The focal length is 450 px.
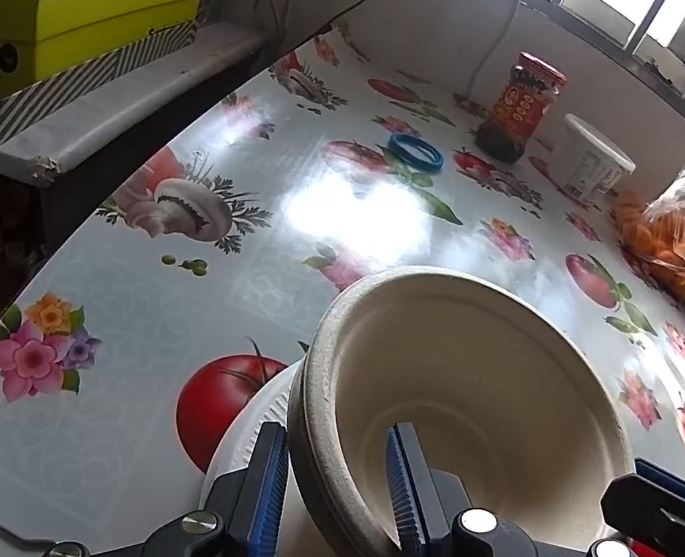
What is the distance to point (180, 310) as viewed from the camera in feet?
0.687

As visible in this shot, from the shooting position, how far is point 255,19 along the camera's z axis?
1.992ft

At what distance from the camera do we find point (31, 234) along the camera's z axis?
0.502m

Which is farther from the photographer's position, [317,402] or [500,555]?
[317,402]

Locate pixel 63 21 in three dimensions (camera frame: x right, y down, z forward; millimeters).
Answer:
(-209, -203, 253)

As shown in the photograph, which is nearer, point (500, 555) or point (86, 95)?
point (500, 555)

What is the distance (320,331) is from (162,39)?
0.440 metres

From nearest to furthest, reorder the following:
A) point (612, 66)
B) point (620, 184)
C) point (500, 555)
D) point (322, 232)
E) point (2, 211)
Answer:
1. point (500, 555)
2. point (322, 232)
3. point (2, 211)
4. point (612, 66)
5. point (620, 184)

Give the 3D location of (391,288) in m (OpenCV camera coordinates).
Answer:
(0.017, 0.003, 0.156)

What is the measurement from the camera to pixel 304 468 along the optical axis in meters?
0.105

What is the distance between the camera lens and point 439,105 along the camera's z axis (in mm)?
607

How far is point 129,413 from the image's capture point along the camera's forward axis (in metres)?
0.164

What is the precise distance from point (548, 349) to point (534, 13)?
59.8 cm

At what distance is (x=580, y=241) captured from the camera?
44.9 cm

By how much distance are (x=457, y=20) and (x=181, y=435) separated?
0.654 metres

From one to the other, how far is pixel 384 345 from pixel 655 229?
50.9cm

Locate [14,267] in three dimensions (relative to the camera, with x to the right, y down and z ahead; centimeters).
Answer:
(-43.6, -2.6, 48.4)

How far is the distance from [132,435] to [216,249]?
0.392 feet

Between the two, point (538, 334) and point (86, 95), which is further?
point (86, 95)

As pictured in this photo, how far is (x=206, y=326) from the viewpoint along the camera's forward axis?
0.683 feet

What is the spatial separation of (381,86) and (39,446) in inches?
22.30

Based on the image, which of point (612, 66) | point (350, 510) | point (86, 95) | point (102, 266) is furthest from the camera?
point (612, 66)

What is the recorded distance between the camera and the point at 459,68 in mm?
628
